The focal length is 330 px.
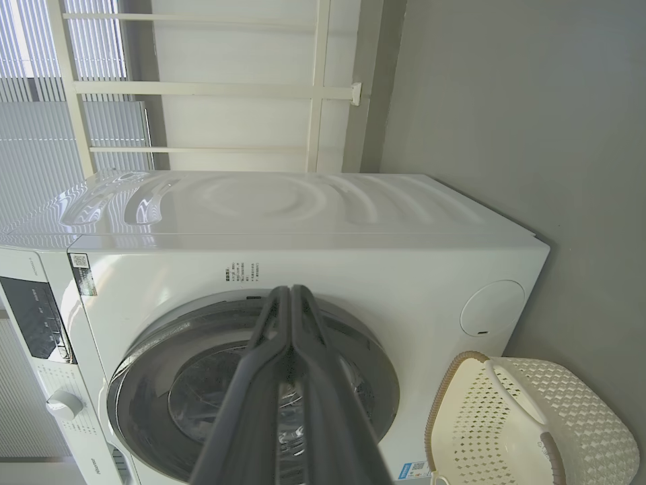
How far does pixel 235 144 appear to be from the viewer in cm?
111.6

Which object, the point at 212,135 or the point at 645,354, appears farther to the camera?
the point at 212,135

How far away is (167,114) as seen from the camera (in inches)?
40.39

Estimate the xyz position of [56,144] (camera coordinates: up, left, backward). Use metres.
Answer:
(0.332, 0.893, -0.994)

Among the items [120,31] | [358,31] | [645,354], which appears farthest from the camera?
[358,31]

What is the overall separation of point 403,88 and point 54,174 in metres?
1.182

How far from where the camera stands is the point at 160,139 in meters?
1.057

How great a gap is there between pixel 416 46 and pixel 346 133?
0.350m

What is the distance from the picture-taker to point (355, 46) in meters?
1.098

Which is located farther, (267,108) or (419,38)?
(267,108)

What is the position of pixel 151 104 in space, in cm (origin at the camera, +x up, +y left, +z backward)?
(44.8, 55.2, -99.9)

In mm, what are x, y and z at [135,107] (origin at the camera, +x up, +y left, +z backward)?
(435, 600, -989)

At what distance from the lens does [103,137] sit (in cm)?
100.1

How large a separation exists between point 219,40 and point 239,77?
0.118 meters

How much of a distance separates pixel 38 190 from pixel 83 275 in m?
0.988

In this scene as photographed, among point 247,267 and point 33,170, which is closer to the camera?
point 247,267

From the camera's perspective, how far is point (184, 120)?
1047 millimetres

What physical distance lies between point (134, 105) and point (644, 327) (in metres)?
1.242

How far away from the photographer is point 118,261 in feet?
1.228

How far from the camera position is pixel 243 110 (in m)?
1.076

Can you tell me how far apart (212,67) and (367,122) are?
521 millimetres

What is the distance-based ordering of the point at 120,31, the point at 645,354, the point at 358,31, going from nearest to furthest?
the point at 645,354
the point at 120,31
the point at 358,31

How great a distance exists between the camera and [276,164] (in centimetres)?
116.0
